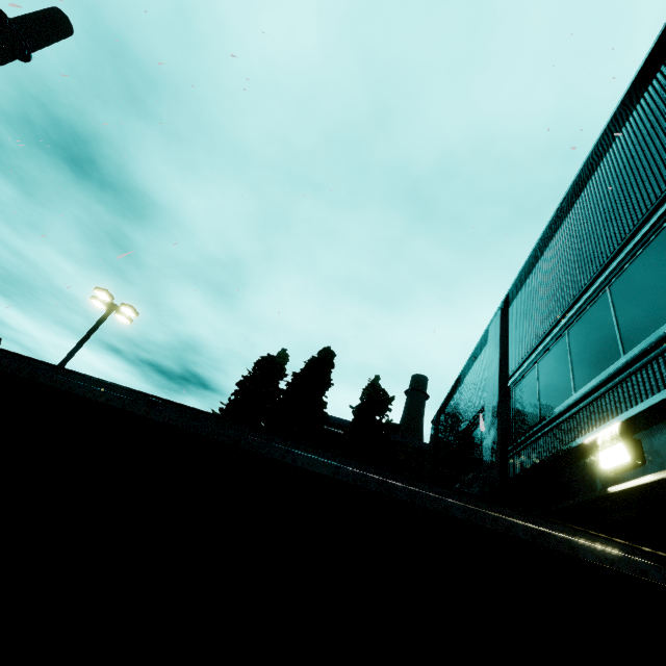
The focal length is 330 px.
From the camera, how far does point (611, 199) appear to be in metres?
5.42

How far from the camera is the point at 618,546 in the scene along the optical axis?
242 cm

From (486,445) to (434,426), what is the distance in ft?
26.5

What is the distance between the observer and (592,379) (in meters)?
5.00

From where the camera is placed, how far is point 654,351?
3771mm

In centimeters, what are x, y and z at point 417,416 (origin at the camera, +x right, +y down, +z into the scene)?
(1103, 1090, 4331)

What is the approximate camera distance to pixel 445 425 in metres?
14.2

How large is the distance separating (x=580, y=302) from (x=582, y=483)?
290 cm

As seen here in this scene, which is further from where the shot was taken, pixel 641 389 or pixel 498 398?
pixel 498 398

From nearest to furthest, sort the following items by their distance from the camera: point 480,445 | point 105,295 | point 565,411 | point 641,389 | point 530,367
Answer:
1. point 641,389
2. point 565,411
3. point 530,367
4. point 480,445
5. point 105,295

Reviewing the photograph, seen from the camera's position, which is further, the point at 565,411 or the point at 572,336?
the point at 572,336

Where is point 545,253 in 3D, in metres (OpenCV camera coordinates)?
(4.90, -1.83, 7.66)

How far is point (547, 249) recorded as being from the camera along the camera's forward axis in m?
7.59

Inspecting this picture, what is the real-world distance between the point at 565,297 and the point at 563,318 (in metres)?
0.45

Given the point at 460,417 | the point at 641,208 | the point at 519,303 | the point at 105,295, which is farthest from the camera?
the point at 105,295

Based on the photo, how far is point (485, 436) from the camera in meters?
8.15

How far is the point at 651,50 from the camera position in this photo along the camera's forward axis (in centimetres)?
481

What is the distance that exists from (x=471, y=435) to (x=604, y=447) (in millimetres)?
6654

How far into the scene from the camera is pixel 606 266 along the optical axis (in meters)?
5.11

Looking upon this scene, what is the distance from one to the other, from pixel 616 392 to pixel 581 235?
3.36 meters

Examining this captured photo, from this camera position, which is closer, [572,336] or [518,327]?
[572,336]

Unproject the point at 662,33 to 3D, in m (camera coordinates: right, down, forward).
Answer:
(4.61, -4.19, 4.66)

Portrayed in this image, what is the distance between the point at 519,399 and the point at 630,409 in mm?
4127
